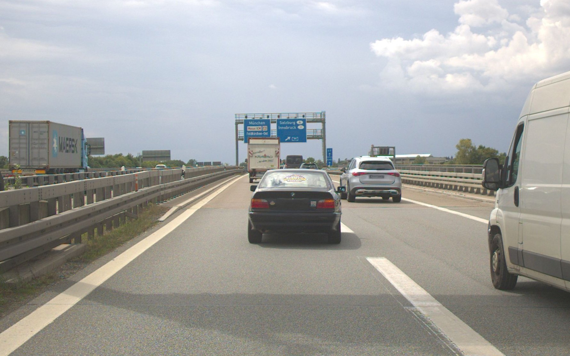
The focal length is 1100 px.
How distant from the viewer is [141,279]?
1396cm

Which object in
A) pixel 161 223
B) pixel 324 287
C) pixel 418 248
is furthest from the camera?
pixel 161 223

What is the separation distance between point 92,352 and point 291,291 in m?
4.39

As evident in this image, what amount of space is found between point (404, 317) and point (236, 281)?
3464mm

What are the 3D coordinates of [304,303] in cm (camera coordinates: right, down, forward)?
(21, 133, 1170)

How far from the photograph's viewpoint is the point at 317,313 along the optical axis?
10942mm

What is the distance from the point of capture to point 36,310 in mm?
11139

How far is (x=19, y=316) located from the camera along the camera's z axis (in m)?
10.7

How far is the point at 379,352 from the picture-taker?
8775 millimetres

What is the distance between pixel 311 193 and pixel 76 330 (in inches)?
340

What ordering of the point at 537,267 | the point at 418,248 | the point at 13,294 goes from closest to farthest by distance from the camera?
the point at 537,267, the point at 13,294, the point at 418,248

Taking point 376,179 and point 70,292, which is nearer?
point 70,292

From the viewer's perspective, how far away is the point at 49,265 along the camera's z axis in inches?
585

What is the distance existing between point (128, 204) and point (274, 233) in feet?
15.9

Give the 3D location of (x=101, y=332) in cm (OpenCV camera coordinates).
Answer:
(-163, 136, 978)

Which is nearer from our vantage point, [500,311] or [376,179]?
[500,311]

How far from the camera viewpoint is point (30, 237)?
1265cm

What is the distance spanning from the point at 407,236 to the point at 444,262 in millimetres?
5326

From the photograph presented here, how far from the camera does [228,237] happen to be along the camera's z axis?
21402 mm

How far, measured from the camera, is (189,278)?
46.3 ft

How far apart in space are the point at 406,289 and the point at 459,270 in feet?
8.50

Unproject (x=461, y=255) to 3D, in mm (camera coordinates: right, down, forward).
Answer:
(2853, 1247, 17745)

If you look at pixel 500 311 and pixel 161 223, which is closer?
pixel 500 311
